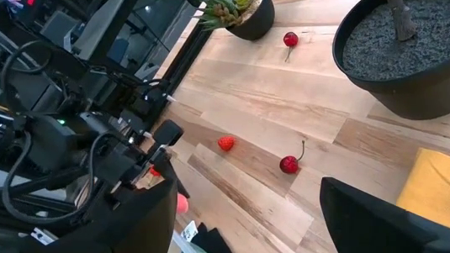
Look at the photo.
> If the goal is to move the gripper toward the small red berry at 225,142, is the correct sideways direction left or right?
left
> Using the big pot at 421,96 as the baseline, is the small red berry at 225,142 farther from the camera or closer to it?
farther
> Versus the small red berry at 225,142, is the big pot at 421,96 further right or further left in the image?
right
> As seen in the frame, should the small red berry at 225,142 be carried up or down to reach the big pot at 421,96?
up
